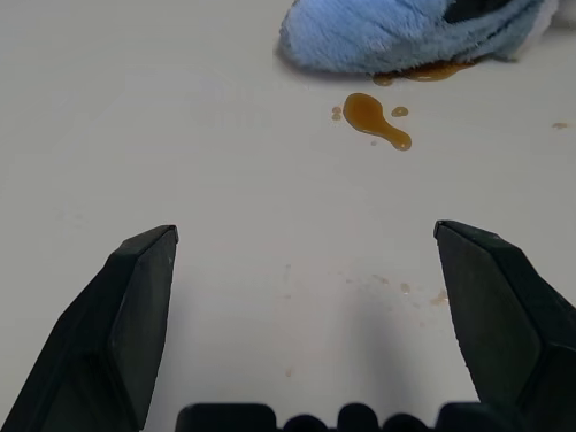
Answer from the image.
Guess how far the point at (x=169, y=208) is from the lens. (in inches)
Roughly 8.1in.
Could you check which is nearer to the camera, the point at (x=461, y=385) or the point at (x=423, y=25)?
The point at (x=461, y=385) is closer to the camera.
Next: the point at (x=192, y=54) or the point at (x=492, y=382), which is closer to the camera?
The nearer one is the point at (x=492, y=382).
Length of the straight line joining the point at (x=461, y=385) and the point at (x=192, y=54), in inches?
Estimated: 9.2in.
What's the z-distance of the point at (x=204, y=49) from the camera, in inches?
I'd say 11.2in.
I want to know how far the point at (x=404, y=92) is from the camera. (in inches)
Its depth is about 10.1in.
